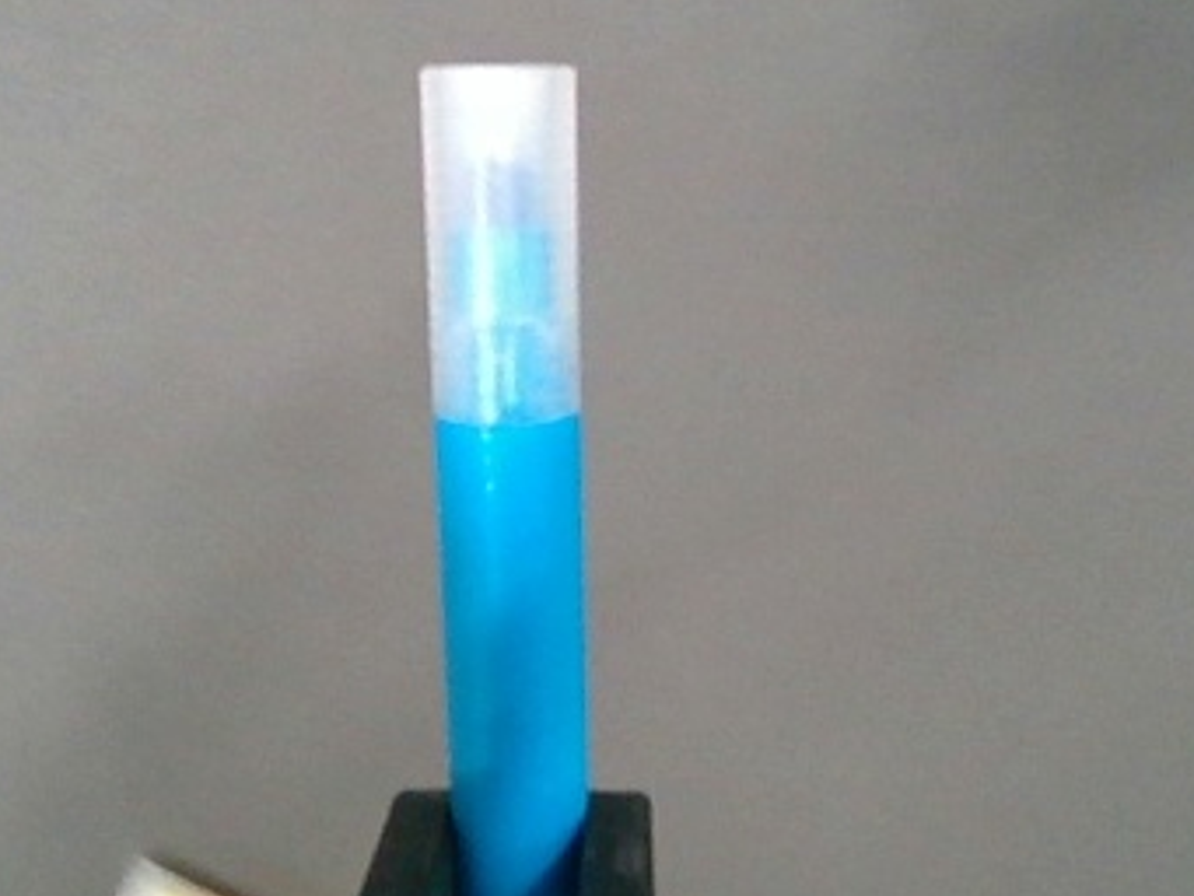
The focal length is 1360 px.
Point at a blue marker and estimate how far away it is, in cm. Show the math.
Location: (495, 120)
Opposite edges: (445, 655), (582, 651)
Size in pixels = √((582 - 445)² + (655 - 651)²) = 137 px
Real size ≈ 1.4 cm
Distance = focal length × real size / size in pixels = 1360 × 1.4 / 137 = 13.9 cm
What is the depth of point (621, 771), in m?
0.411
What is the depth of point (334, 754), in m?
0.398
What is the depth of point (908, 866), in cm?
43.6
